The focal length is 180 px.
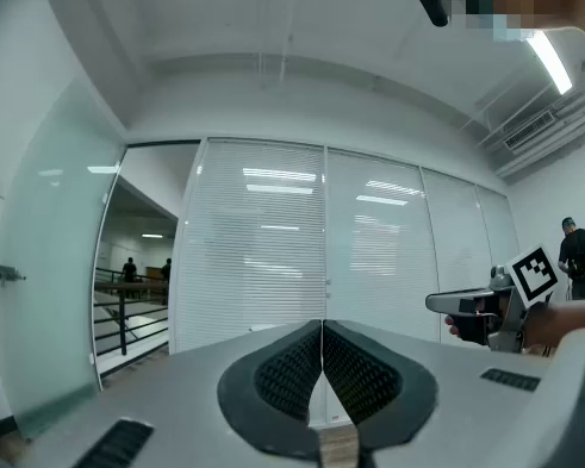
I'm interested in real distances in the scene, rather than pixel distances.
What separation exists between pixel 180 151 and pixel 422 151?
2.75 m

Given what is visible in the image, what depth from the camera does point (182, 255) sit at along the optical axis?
128.3 centimetres

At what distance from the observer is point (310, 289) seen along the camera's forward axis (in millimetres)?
1314

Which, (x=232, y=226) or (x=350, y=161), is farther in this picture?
(x=350, y=161)

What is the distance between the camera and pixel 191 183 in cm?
140.6

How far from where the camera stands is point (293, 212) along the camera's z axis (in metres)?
1.46

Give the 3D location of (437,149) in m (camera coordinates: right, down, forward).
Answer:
(1.929, -1.170, 1.815)

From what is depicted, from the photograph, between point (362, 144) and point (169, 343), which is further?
point (362, 144)

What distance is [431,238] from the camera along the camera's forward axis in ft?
4.89

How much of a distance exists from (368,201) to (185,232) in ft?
5.14

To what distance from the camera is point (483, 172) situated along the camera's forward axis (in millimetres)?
1879

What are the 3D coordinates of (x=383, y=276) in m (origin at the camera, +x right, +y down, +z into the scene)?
(0.752, 0.367, 1.363)

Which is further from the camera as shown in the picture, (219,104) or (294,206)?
(219,104)

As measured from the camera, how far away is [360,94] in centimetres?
187.4

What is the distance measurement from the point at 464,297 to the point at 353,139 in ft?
6.14

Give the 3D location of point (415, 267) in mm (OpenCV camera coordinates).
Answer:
(1118, 316, 1403)

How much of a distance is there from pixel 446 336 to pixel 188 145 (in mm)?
3148

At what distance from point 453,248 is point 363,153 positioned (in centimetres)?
142.9

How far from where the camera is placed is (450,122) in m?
2.05

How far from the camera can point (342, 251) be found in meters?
1.39

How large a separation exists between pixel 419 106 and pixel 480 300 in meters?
3.28
